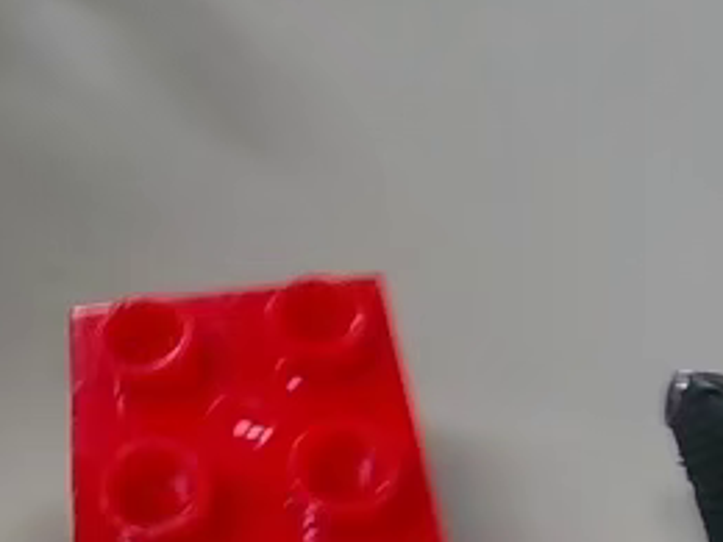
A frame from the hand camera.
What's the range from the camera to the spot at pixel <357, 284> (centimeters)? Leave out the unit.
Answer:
10.5
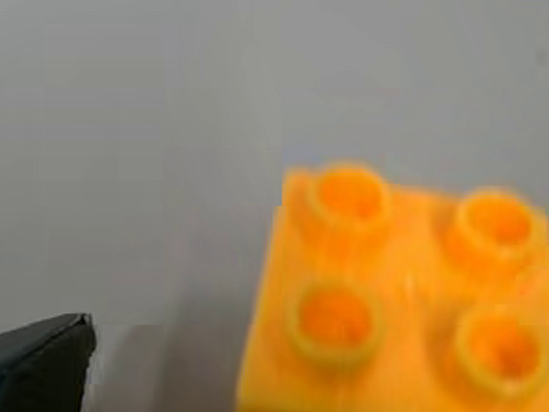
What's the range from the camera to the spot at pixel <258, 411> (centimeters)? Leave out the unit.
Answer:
7.3
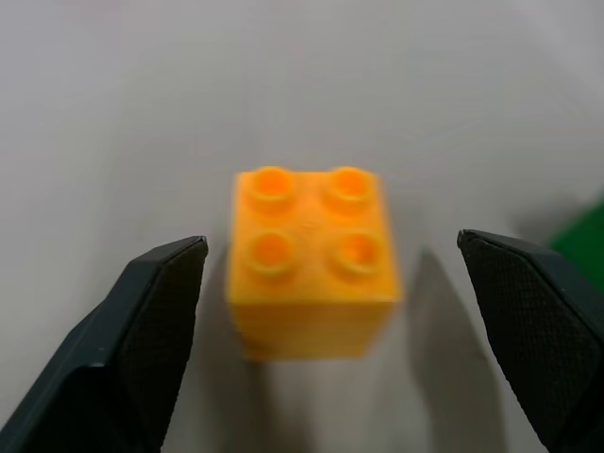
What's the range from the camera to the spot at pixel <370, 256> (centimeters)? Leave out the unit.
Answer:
7.8
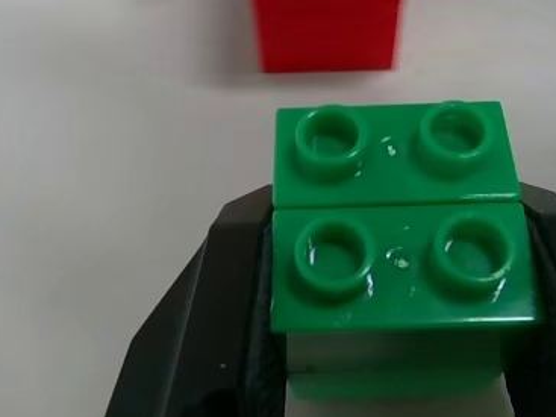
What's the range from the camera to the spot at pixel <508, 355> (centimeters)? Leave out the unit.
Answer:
7.8
